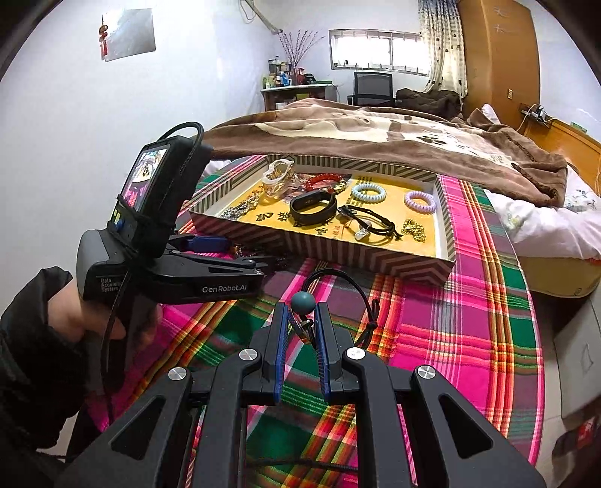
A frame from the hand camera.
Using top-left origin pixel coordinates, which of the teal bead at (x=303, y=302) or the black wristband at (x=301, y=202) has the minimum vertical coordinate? the black wristband
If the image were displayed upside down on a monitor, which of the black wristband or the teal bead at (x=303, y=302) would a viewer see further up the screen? the teal bead
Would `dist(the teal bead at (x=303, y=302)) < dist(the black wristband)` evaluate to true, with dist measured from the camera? yes
